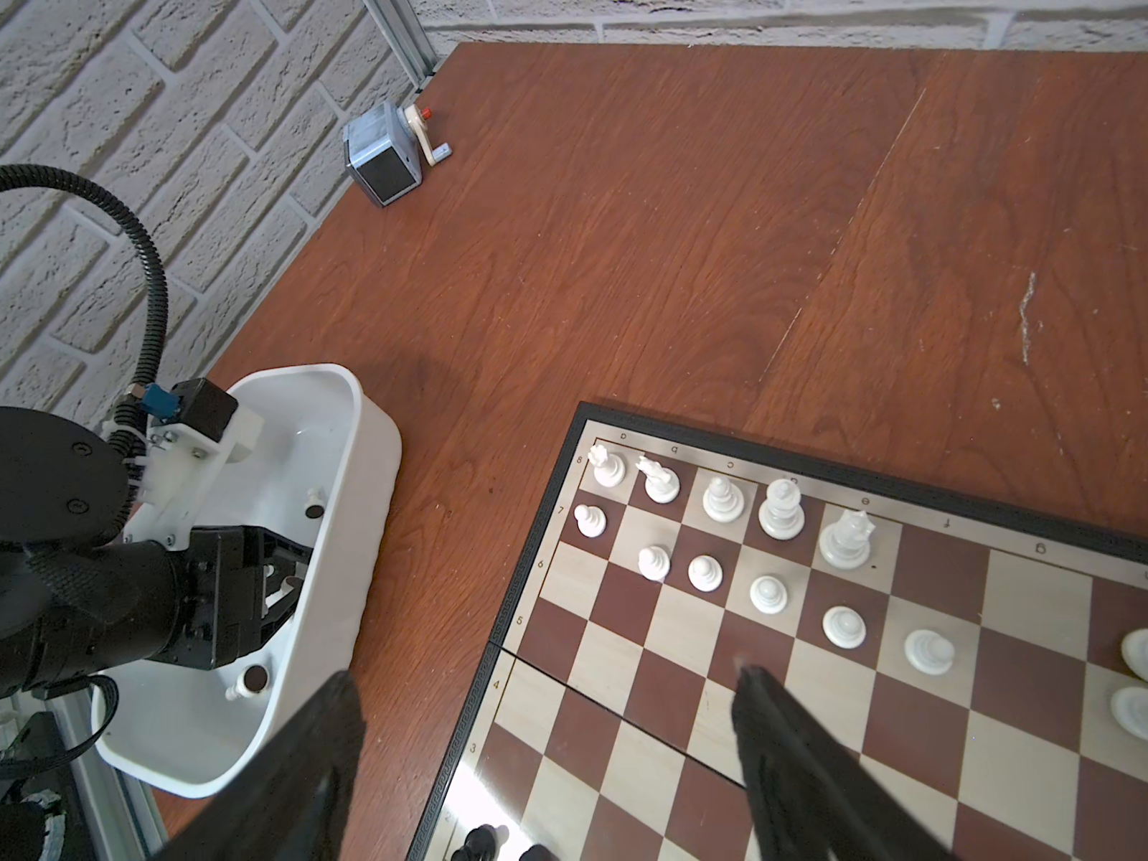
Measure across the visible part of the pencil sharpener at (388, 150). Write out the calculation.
Physical size: about 9.6 cm
Opposite edges: (350, 174), (425, 127)
Size in pixels = sqrt((425 - 350)^2 + (174 - 127)^2) = 89 px
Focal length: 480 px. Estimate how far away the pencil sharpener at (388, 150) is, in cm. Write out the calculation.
Distance from the camera = focal length * physical size / size in pixels = 480 * 9.6 / 89 = 51.8 cm
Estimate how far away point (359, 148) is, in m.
0.482
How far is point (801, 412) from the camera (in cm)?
27.6
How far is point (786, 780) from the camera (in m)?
0.079
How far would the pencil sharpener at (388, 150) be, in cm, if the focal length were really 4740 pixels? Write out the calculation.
Distance from the camera = focal length * physical size / size in pixels = 4740 * 9.6 / 89 = 511.3 cm
